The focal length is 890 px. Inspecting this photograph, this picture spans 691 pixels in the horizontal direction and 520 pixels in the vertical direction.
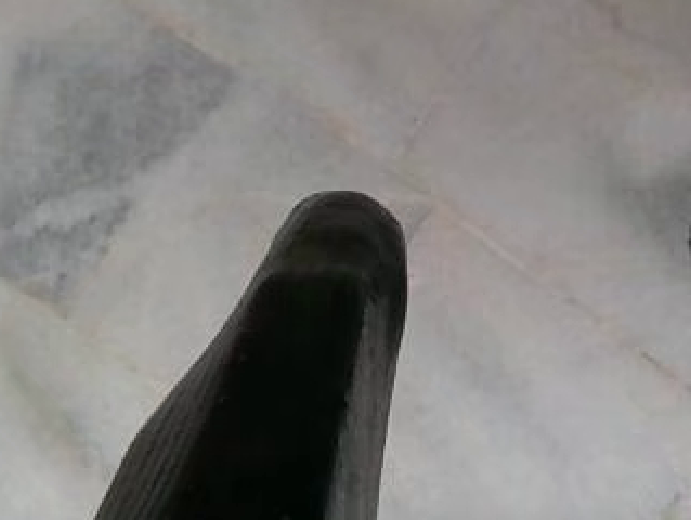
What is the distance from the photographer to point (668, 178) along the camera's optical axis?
596 millimetres

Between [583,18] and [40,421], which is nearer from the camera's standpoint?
[583,18]

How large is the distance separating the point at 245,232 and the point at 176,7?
182 mm

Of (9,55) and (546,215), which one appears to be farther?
(9,55)

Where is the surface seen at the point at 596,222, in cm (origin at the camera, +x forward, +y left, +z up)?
(61.6, -18.2, 2.7)

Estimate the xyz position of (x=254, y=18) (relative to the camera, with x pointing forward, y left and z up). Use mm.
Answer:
(667, 69, 184)

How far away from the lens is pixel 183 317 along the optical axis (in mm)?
728

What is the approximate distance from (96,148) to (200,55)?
4.56 inches

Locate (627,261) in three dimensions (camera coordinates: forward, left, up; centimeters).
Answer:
(61.5, -20.4, -0.2)

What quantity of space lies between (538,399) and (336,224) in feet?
1.928

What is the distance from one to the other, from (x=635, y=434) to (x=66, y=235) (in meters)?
0.477

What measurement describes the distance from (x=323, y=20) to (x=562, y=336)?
0.971ft

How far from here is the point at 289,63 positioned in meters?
0.665

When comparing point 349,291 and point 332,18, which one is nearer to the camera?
point 349,291

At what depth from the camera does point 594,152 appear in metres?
0.609

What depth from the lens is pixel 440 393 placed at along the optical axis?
0.672 m

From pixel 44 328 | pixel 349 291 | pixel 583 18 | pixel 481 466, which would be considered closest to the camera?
pixel 349 291

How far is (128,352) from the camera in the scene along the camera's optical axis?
0.749 metres

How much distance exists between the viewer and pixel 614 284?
0.620 meters

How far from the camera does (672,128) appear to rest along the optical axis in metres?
0.589

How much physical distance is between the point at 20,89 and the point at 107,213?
4.79 inches

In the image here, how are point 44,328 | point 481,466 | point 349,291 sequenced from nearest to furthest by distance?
1. point 349,291
2. point 481,466
3. point 44,328

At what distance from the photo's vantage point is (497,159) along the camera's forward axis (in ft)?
2.068
